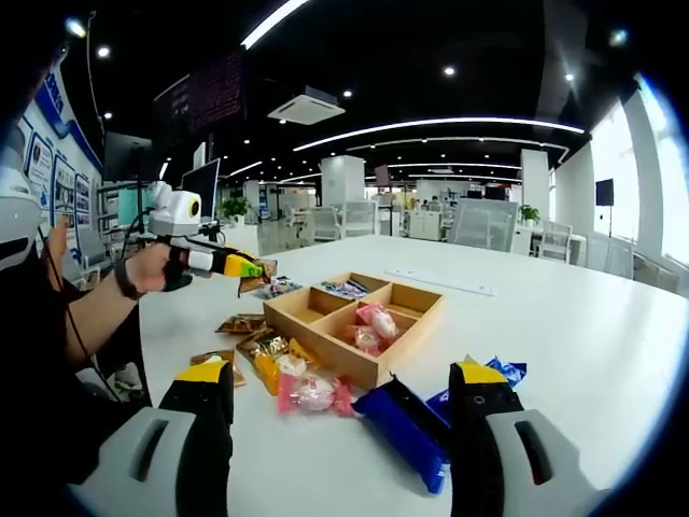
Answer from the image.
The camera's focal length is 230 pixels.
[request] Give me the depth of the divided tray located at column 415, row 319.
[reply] It's roughly 27.1cm from the lens.
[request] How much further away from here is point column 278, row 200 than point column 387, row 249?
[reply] by 450.4cm
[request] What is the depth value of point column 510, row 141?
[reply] 339.7cm.
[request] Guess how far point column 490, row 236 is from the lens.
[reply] Depth: 109.8cm.
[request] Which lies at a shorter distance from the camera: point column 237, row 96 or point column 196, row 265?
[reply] Point column 196, row 265, I think.
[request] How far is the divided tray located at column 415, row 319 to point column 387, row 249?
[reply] The distance is about 63.5cm.
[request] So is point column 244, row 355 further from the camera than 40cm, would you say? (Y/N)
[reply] N
